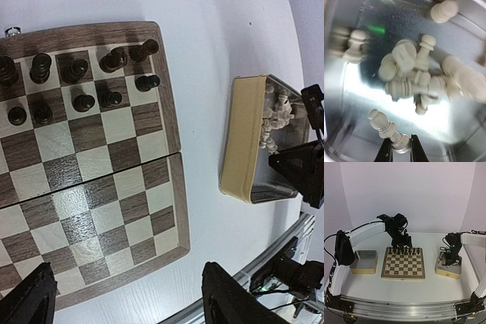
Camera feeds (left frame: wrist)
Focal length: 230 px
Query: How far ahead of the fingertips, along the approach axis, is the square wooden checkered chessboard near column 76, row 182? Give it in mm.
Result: 115 millimeters
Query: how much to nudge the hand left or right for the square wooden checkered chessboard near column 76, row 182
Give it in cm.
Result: 5.0 centimeters to the left
